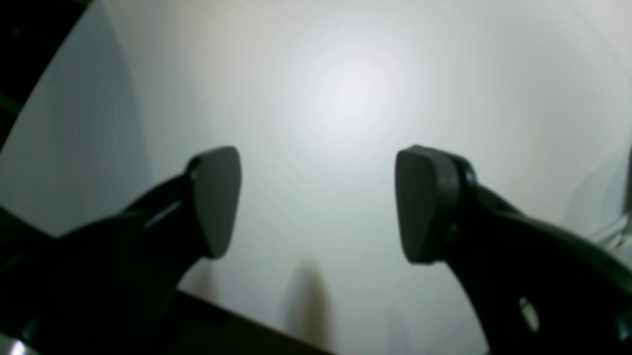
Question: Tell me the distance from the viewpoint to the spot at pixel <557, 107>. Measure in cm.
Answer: 25.0 centimetres

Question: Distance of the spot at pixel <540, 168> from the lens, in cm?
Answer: 23.8 centimetres

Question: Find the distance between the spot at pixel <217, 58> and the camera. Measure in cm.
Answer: 24.0 centimetres

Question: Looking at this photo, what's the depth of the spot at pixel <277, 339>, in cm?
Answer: 20.3 centimetres

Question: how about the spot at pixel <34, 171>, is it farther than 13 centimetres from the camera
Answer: yes

